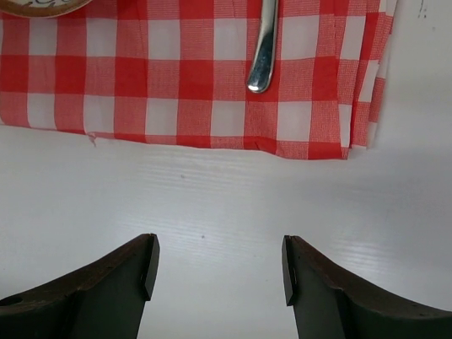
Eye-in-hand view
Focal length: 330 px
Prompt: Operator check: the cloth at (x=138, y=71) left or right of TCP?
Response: Left

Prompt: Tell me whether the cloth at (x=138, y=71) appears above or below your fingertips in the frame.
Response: Above

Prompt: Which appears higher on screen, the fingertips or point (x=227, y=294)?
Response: The fingertips

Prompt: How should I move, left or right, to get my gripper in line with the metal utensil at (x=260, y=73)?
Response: Right

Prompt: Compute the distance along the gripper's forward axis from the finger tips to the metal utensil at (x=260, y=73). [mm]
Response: Approximately 159mm

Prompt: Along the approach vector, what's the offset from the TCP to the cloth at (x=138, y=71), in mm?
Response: Approximately 179mm

